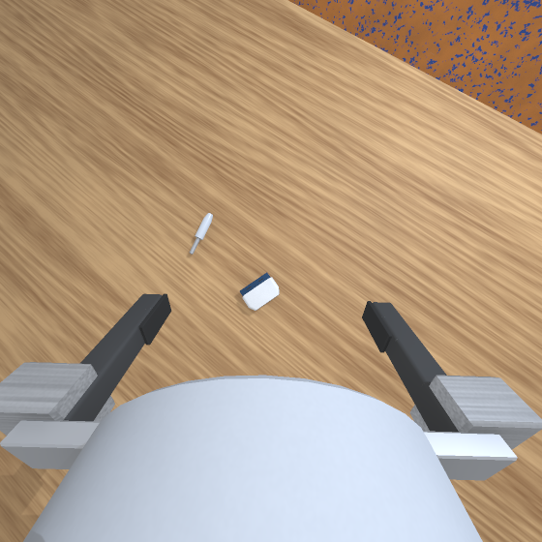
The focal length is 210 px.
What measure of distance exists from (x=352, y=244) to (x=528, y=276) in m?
0.165

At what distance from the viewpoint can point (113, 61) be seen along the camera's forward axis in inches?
10.28

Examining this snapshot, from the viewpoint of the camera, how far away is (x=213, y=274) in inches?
8.27

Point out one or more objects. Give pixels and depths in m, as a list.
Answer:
- plug (259, 291): 0.195 m

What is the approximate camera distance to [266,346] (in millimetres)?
196

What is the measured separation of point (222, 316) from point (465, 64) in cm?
57.1

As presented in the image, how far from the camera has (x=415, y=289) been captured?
7.80 inches

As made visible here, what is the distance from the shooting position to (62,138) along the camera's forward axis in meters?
0.246

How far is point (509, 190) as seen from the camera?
0.209 meters

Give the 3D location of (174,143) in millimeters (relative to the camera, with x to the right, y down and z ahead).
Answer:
(-111, -146, 237)

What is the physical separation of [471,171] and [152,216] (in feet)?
1.117

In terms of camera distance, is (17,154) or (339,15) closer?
(17,154)

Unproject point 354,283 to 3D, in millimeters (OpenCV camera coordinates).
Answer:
(82, 12, 202)

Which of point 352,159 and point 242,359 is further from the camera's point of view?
point 352,159

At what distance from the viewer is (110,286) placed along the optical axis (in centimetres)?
21.3

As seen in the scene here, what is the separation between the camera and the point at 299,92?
0.240 metres

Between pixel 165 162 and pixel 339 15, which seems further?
pixel 339 15

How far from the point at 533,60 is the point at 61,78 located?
662 mm
